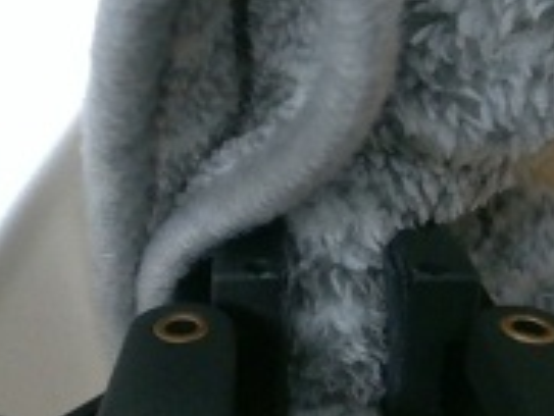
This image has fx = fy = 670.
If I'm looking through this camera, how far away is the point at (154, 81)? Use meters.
0.084 m
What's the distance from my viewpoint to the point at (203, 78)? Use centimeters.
8.6 cm
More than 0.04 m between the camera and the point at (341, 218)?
yes
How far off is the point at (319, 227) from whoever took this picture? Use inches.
3.5 in
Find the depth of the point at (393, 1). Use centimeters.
7.8 cm
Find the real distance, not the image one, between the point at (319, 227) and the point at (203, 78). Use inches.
1.0 in
